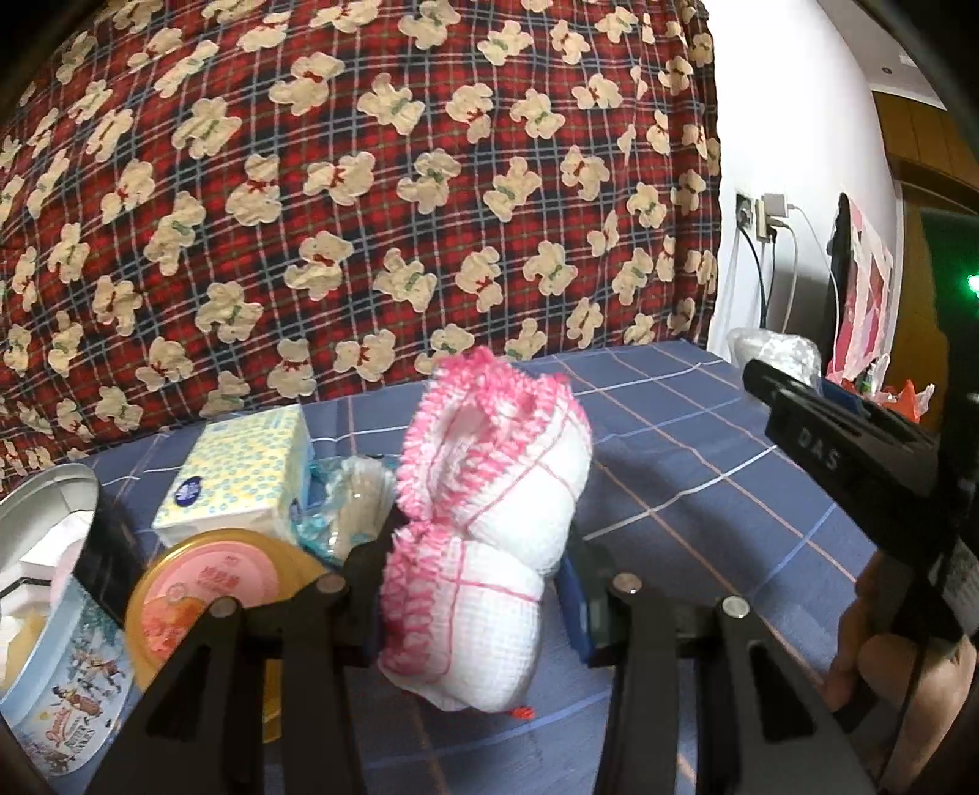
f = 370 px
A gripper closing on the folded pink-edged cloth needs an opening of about four centimetres.
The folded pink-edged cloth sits nine centimetres from the camera.
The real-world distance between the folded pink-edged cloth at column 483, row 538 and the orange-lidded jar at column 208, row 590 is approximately thirteen centimetres.
